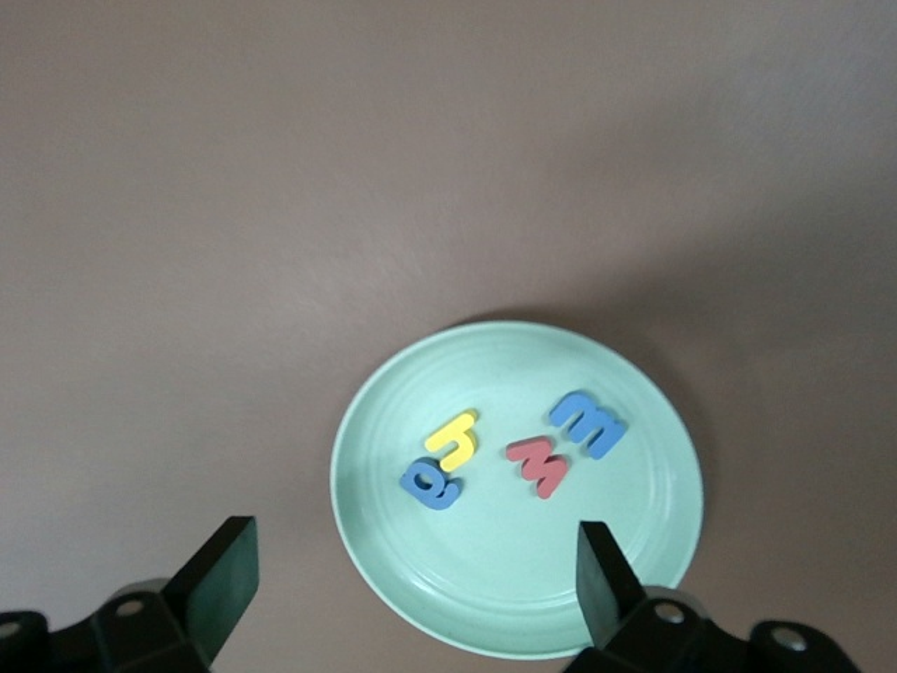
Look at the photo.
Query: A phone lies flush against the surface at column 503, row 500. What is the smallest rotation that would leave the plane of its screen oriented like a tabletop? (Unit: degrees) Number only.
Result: 3
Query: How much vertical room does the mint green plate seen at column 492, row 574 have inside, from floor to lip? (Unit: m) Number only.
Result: 0.019
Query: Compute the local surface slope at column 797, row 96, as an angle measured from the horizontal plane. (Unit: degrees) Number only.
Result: 0
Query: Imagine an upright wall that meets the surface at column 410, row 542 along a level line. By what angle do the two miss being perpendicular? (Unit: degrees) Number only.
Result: 19
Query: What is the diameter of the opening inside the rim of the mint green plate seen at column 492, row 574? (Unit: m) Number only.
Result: 0.190
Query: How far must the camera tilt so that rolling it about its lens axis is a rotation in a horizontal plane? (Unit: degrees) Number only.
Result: 15
